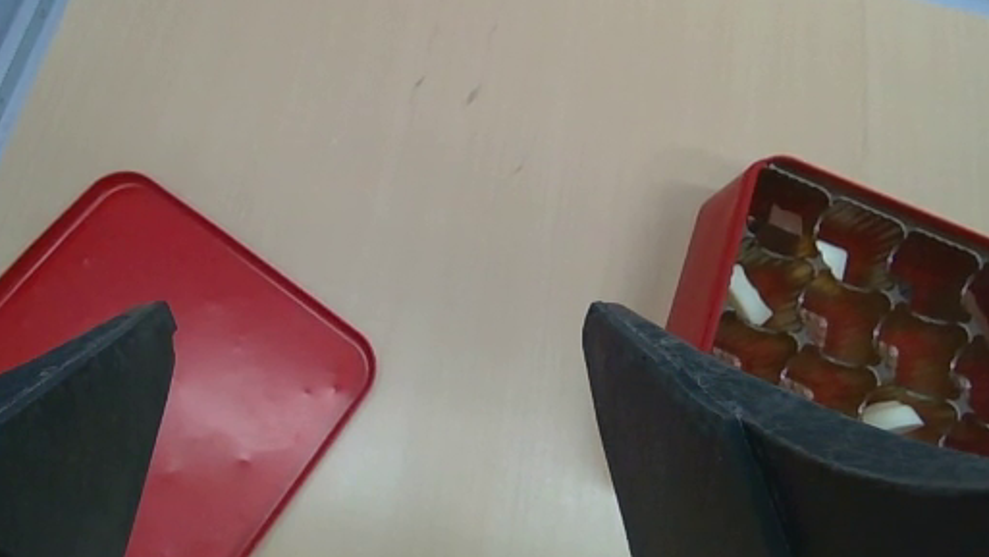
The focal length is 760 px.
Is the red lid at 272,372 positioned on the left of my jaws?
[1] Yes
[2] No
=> 1
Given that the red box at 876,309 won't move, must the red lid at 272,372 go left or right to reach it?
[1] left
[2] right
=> 2
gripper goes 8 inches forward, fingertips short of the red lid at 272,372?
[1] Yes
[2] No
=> 2
